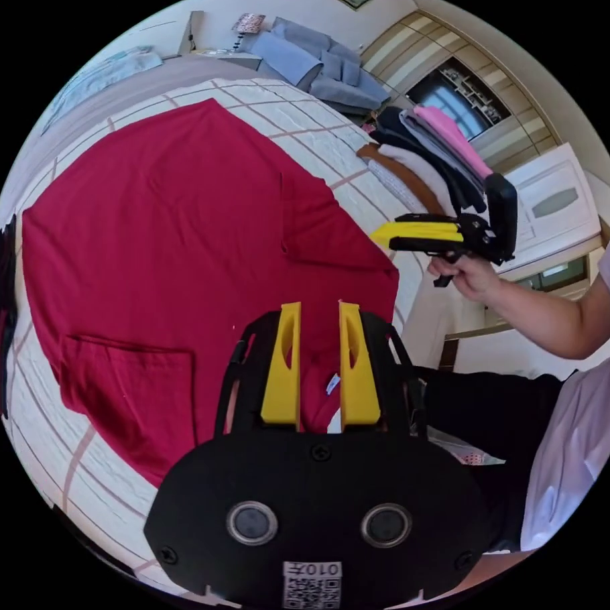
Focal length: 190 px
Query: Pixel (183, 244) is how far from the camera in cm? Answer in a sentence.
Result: Judging by eye, pixel (183, 244) is 20.1 centimeters from the camera.
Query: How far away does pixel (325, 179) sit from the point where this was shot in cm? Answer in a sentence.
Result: The distance between the lens and pixel (325, 179) is 34.2 centimeters.
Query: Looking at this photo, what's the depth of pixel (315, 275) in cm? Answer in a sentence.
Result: From the lens, pixel (315, 275) is about 26.1 centimeters away.
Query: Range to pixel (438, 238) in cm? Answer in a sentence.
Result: Relative to the camera, pixel (438, 238) sits at a depth of 15.8 centimeters.
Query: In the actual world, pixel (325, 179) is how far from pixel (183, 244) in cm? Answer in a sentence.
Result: The direct distance between pixel (325, 179) and pixel (183, 244) works out to 30.3 centimeters.
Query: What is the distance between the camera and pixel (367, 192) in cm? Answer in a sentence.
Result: The camera depth at pixel (367, 192) is 39.5 centimeters.
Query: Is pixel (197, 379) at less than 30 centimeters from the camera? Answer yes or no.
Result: Yes
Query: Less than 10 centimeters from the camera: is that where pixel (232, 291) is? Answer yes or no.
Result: No
